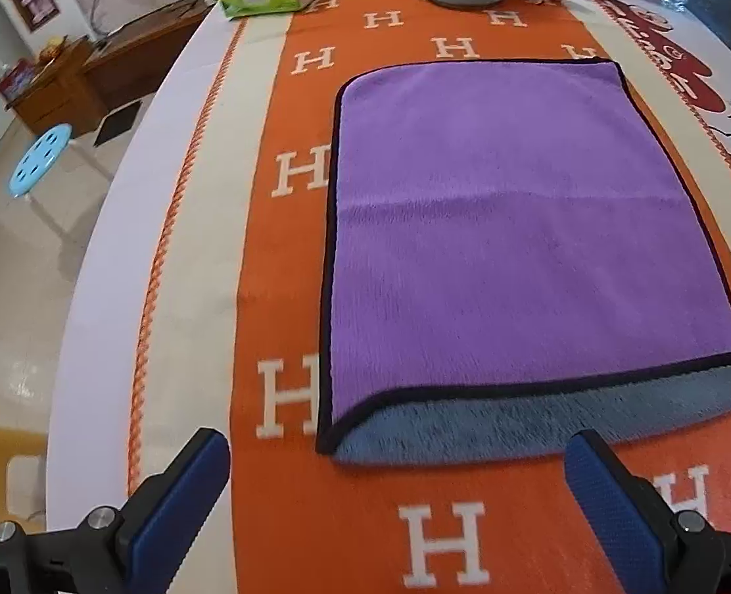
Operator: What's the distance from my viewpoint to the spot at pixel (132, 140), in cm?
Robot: The spot at pixel (132, 140) sits about 38.7 cm away.
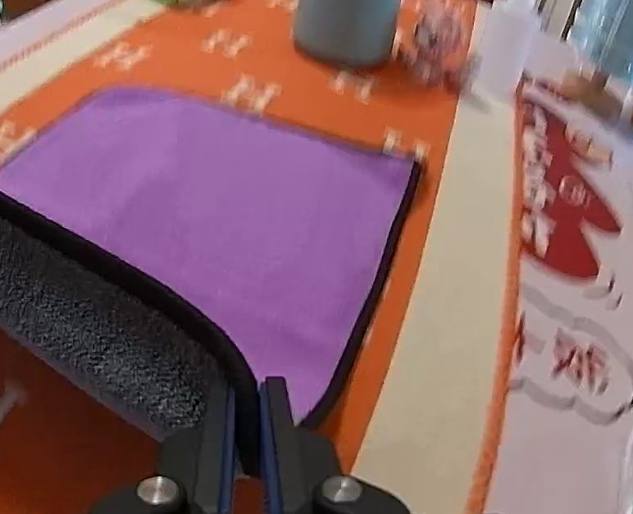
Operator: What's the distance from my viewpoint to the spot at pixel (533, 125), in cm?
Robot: The spot at pixel (533, 125) sits about 53.5 cm away.
